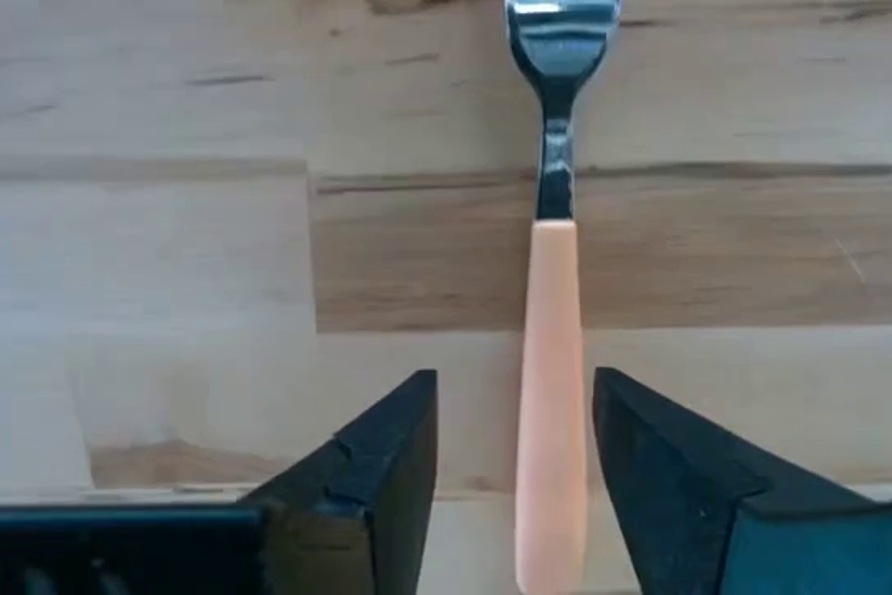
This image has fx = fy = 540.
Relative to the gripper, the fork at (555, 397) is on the right.
